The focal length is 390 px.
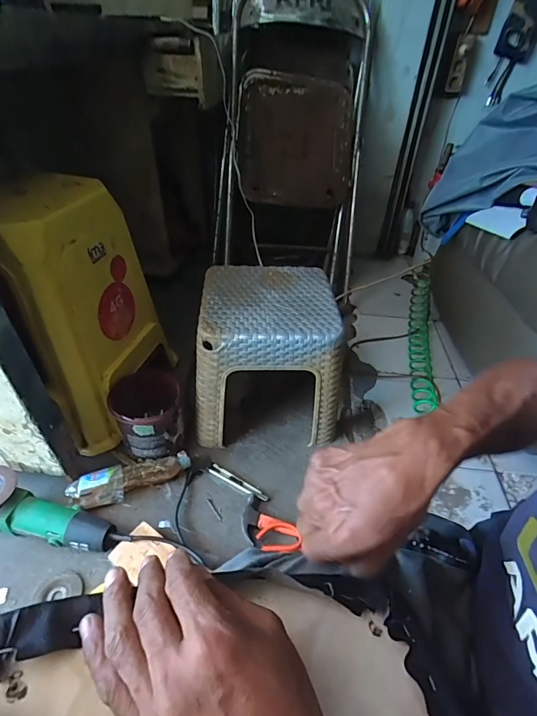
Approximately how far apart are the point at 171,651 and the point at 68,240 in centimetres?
62.0

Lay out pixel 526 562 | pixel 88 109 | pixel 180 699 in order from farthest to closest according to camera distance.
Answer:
pixel 88 109 > pixel 526 562 > pixel 180 699

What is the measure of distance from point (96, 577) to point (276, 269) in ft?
2.23

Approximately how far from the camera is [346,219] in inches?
47.80

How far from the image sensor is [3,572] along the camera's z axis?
635 mm

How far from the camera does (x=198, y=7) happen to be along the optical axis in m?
1.45

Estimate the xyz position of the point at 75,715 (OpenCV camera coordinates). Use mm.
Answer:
(-102, 190, 205)

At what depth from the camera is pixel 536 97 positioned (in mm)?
935

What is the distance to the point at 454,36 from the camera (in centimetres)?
130.0

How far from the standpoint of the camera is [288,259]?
1.43m

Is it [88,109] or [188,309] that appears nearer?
[88,109]

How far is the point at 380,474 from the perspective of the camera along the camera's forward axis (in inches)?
11.53

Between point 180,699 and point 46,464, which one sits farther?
point 46,464

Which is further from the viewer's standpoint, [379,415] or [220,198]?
[220,198]

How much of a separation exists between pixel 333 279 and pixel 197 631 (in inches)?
49.37

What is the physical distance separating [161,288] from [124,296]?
0.46 meters

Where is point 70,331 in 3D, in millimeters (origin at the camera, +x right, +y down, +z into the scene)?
(-347, -46, 677)

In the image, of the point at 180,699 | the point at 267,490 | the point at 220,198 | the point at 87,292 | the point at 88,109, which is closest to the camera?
the point at 180,699

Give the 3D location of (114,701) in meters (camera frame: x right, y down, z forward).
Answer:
(-0.082, 0.183, 0.205)

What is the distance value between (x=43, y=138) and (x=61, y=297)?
59.0 centimetres

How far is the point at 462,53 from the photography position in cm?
135.7

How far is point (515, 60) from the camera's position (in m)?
1.39

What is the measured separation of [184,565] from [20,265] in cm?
55.1
